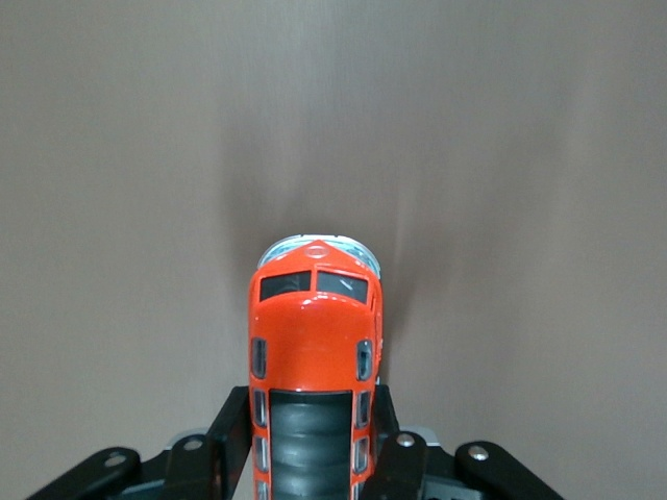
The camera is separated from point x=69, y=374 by 178 millimetres.
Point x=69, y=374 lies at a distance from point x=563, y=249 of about 219 millimetres.
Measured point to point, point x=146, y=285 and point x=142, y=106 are 72 millimetres apart.
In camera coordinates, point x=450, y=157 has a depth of 157 millimetres.
